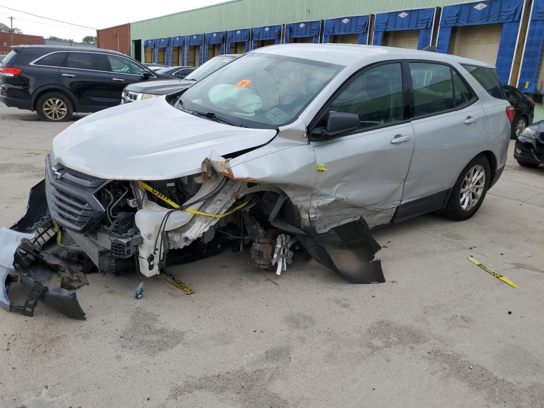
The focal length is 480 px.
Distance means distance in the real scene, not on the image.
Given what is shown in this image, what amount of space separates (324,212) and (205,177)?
3.81 feet

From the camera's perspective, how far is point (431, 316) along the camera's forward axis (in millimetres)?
3607

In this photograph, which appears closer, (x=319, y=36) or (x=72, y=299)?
(x=72, y=299)

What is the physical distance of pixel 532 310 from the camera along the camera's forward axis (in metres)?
3.81

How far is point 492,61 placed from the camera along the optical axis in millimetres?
17254

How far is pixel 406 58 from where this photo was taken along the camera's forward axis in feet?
15.0

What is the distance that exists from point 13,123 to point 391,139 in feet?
35.0

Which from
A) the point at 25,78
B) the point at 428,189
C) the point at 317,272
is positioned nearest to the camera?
the point at 317,272

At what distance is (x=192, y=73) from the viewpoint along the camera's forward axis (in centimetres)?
1021

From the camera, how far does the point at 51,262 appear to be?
353cm

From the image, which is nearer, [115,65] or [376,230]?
[376,230]

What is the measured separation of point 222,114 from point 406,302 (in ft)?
7.14

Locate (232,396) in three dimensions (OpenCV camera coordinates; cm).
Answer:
(-22, 106, 262)

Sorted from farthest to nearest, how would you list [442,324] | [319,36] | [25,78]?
[319,36], [25,78], [442,324]

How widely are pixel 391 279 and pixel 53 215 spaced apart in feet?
9.17

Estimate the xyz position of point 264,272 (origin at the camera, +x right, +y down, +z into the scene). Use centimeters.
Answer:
(-7, 59, 412)

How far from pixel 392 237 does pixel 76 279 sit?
317 centimetres

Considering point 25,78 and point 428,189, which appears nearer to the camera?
point 428,189

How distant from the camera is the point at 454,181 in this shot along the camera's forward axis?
17.3 ft

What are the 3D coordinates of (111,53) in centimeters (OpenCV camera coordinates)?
(-407, -380, 1209)

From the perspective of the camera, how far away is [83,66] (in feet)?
38.6

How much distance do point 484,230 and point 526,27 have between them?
13382mm

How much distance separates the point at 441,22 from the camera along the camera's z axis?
18125mm
